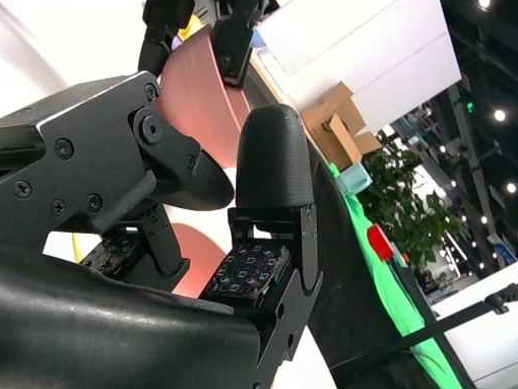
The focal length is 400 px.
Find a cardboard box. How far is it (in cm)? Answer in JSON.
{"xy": [333, 121], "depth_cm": 221.6}
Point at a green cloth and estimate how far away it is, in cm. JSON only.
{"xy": [401, 309], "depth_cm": 93.9}
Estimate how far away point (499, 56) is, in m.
4.071
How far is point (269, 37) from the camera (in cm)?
214.5
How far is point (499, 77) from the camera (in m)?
4.172
